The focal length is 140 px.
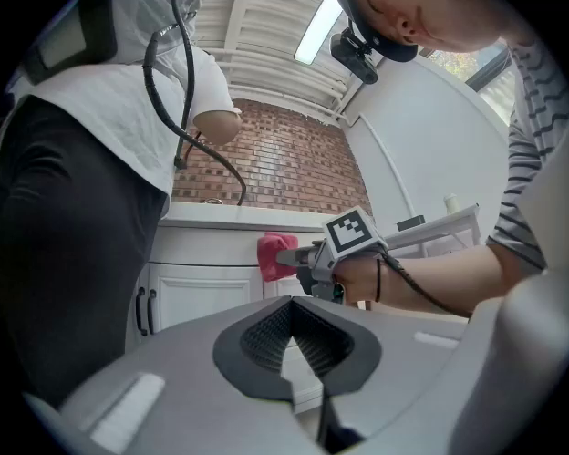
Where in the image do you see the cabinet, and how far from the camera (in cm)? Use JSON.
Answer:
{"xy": [199, 297], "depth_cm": 27.9}

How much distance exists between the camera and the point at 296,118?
135.9 centimetres

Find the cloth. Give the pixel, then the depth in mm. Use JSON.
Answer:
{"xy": [274, 255], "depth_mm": 281}

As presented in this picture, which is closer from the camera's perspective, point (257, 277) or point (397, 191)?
point (257, 277)

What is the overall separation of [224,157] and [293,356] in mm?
1172

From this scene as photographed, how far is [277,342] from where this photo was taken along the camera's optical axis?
8.2 centimetres

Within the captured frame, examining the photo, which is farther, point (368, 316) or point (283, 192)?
point (283, 192)

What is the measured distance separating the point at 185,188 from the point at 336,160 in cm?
139.8

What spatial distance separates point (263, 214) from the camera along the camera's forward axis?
1.142 ft

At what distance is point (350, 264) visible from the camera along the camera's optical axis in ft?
0.608

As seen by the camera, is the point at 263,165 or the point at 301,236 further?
the point at 263,165

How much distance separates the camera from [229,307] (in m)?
0.293

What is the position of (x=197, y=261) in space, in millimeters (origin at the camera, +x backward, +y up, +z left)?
(-301, -83, 214)

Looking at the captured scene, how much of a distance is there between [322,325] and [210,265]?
0.317 metres

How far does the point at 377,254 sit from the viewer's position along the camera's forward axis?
177 millimetres

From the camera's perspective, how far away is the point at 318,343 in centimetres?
7.2

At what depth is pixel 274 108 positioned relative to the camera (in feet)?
4.293

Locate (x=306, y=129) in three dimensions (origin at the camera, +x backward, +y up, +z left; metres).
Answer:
(-1.345, 1.109, -0.247)

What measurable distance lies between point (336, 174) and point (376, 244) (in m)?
1.252
